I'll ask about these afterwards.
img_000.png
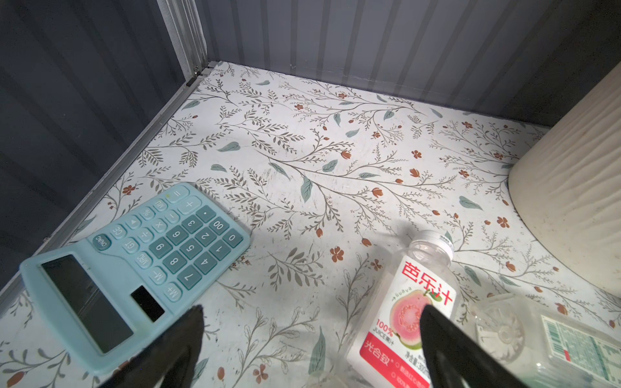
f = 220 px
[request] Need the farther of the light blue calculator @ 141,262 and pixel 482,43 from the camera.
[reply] pixel 482,43
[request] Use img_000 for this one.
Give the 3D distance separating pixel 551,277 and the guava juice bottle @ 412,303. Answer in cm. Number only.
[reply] 21.0
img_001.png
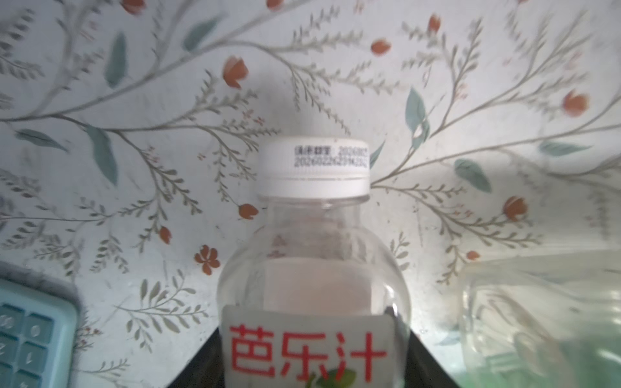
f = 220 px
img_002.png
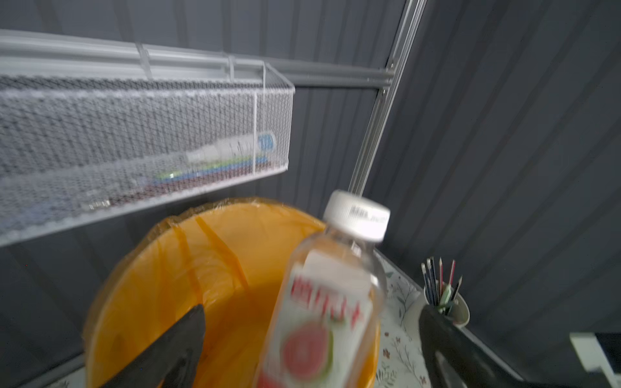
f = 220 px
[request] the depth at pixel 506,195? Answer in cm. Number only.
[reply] 45.4
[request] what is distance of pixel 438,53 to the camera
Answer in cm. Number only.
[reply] 48.3
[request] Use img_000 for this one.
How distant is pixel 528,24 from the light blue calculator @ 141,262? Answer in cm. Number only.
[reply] 60.8
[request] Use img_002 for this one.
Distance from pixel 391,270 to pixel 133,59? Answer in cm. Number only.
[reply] 70.0
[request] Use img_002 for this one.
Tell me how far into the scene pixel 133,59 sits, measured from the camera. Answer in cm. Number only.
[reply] 23.5
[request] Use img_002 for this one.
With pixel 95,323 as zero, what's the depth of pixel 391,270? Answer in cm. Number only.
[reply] 48.0
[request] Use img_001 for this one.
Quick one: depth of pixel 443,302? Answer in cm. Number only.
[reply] 12.0
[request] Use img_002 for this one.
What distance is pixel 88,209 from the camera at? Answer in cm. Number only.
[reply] 19.4
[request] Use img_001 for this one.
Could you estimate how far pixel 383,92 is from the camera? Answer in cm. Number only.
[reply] 11.5
